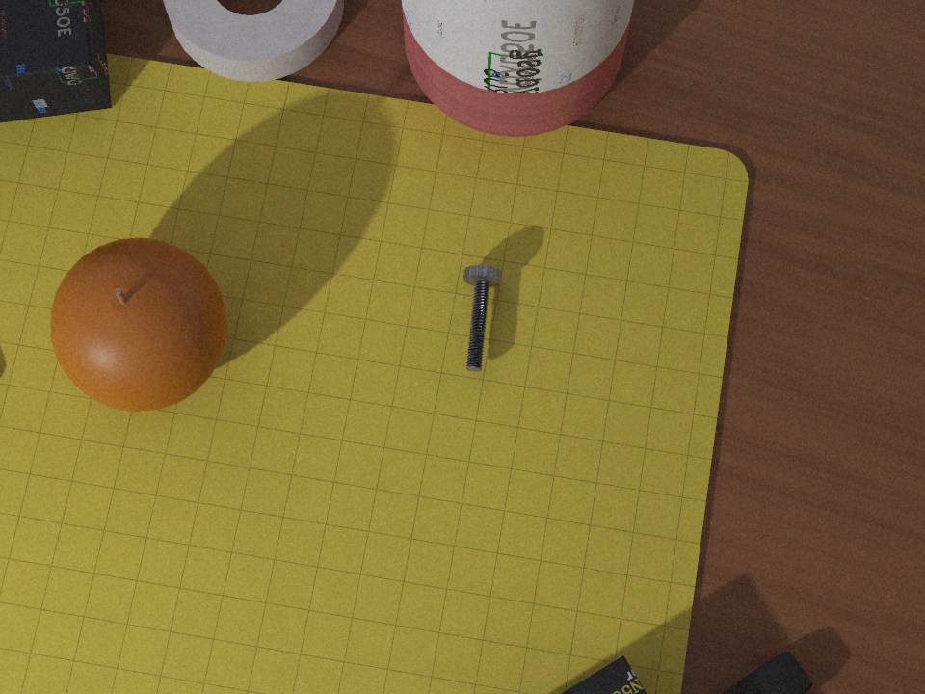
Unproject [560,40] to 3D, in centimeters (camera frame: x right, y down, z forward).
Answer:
(3.4, -10.6, 58.3)

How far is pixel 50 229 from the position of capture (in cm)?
64.9

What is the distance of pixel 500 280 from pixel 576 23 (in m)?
0.11

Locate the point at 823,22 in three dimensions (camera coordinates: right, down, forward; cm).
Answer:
(14.5, -13.0, 67.5)

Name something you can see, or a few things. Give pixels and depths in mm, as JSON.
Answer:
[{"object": "bolt", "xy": [479, 309], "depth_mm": 630}]

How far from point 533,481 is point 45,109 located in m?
0.24

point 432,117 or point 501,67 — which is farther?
point 432,117

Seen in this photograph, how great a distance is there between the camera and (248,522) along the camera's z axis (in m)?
0.62

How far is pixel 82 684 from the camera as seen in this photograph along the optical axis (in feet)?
1.97

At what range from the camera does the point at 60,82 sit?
0.64 m

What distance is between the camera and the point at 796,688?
59.2 centimetres

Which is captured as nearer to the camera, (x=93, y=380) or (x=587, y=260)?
(x=93, y=380)

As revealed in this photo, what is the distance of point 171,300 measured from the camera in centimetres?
58.3

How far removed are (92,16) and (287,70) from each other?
77 mm

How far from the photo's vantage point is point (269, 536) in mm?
615

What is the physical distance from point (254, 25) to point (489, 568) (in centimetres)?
22.7

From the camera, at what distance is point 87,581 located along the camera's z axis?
2.005 feet
